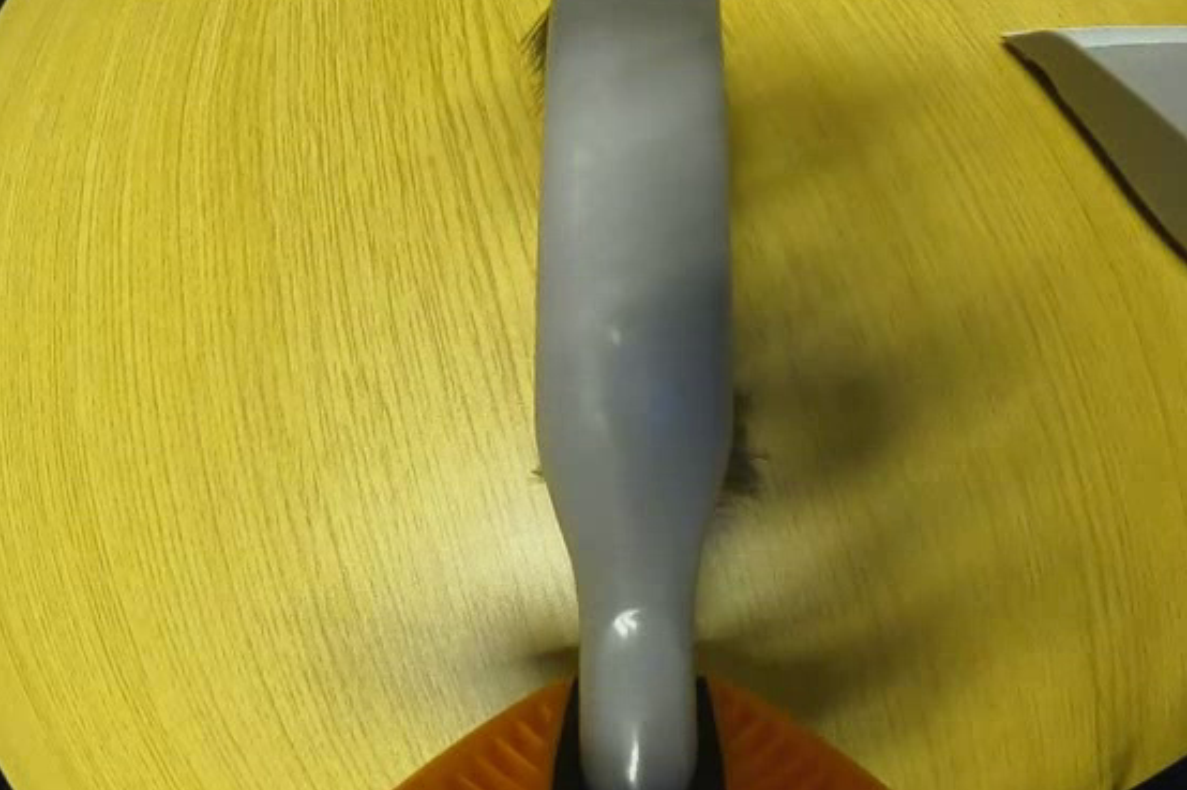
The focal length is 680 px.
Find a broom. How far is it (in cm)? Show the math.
Pixel: (630, 332)
Endpoints: (549, 492), (718, 492)
Span in pixels = 718 − 549 = 169 px
Real span ≈ 2.9 cm
Distance from the camera = focal length × real span / span in pixels = 680 × 2.9 / 169 = 11.7 cm
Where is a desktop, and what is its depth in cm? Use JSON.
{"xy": [241, 270], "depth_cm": 16.3}
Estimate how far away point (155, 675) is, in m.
0.148
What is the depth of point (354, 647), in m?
0.152
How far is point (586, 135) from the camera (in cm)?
11.2
